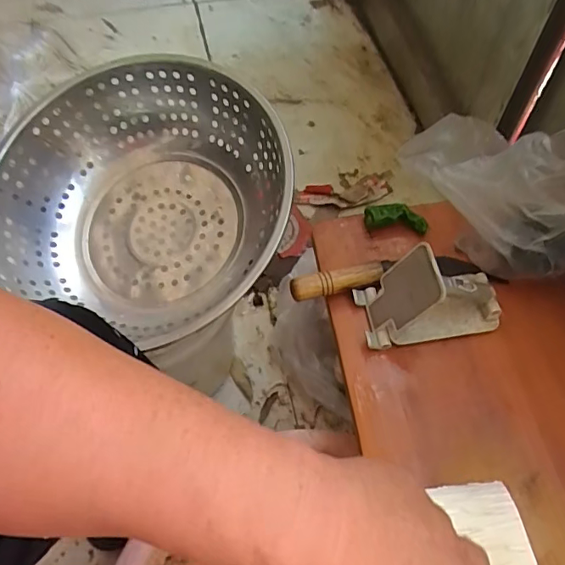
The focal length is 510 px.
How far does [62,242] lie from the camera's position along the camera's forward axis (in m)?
0.61

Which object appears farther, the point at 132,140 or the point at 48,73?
the point at 48,73

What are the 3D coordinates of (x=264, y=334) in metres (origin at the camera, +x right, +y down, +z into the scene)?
(-0.029, 0.083, 0.808)

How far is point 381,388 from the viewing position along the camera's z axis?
0.49 meters

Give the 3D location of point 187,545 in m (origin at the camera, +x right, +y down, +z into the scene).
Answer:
(-0.034, 0.095, 0.184)

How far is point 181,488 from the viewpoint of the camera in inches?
7.23

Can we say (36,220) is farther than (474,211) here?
Yes

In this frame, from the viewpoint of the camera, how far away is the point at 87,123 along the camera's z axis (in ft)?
1.95

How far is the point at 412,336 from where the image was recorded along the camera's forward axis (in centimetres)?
50.2

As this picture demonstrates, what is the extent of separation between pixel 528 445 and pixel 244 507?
0.35m

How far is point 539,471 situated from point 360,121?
846mm

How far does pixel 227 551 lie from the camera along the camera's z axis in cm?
18.3

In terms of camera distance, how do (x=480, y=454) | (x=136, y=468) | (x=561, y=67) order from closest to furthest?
(x=136, y=468) < (x=480, y=454) < (x=561, y=67)

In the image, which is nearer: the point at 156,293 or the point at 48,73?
the point at 156,293

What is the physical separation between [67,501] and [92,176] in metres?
0.53

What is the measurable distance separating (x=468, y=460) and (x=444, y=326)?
5.06 inches

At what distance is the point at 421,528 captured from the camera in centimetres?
21.6

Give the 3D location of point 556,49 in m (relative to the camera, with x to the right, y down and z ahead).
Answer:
(0.362, -0.308, 0.673)

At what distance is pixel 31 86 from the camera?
77.4cm

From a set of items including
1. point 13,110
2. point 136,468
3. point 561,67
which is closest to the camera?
point 136,468

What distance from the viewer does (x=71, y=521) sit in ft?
0.62

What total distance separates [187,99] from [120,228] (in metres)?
0.18

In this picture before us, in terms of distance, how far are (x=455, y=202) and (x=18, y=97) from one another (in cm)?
64.1
